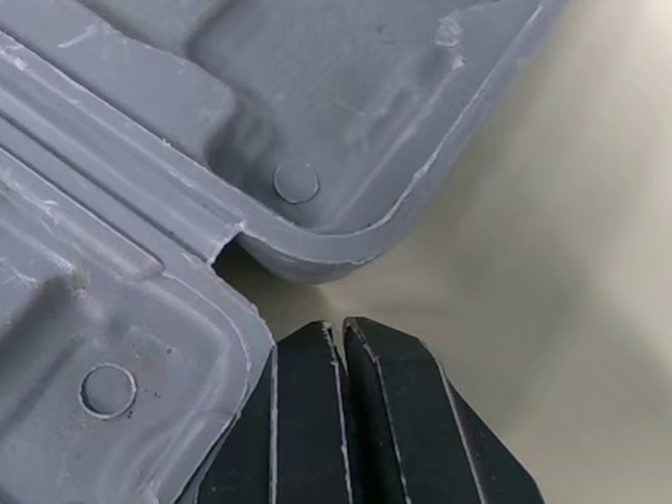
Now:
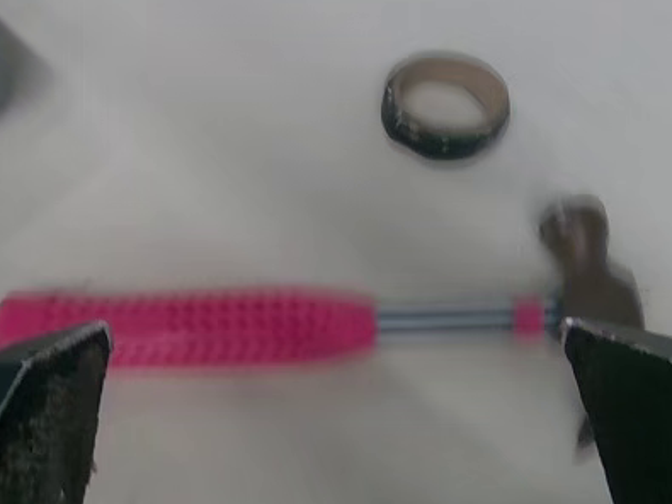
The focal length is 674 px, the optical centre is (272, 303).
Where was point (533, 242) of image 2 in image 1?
out of view
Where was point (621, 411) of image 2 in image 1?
on the gripper
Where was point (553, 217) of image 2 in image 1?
out of view
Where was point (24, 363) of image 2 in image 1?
on the gripper
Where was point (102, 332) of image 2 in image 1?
on the gripper
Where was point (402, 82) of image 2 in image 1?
out of view
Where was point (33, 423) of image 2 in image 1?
on the gripper
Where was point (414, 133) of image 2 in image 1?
out of view
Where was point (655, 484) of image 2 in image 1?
on the gripper
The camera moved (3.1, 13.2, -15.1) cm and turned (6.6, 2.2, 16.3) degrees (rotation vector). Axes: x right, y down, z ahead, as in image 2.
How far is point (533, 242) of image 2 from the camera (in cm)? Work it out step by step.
In image 1: out of view, so can't triangulate
Depth by eye ≈ 20.2 cm
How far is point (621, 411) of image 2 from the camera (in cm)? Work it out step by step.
In image 1: it moves with the camera, so can't triangulate
Depth by eye ≈ 8.4 cm
